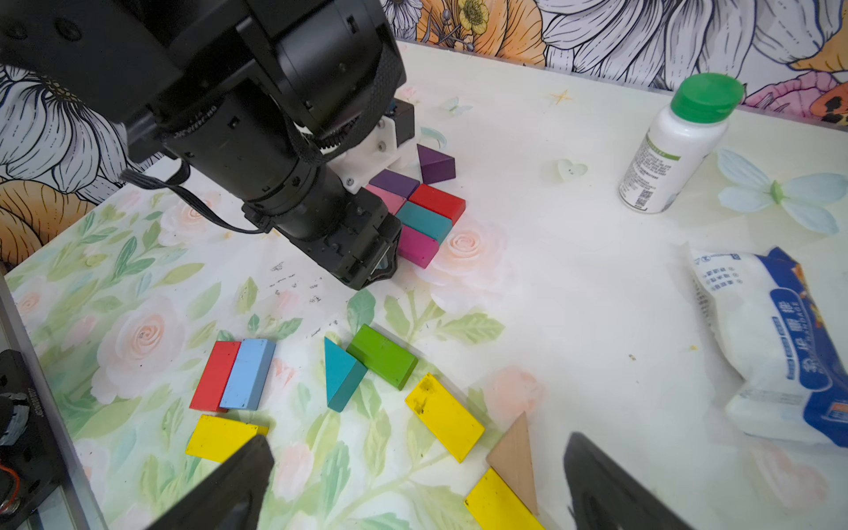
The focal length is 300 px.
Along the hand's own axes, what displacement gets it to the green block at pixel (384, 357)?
1.2in left, 3.5in down, 5.5in forward.
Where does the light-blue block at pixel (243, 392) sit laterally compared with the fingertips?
6.1in left.
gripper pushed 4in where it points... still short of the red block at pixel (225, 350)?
Yes.
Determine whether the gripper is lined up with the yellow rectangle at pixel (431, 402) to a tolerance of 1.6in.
No.
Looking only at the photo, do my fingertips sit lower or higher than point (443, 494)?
Higher.
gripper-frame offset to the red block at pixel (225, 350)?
7.3in left, 3.9in down, 6.4in forward.
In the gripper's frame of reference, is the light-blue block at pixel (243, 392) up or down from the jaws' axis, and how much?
4.6in down.
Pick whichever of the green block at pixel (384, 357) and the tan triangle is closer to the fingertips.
The tan triangle.
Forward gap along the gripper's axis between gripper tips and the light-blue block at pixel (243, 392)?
5.1in.
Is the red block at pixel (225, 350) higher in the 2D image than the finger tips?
Yes.
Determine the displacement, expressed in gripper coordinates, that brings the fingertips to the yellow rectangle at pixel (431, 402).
0.4in right, 4.0in down, 4.2in forward.
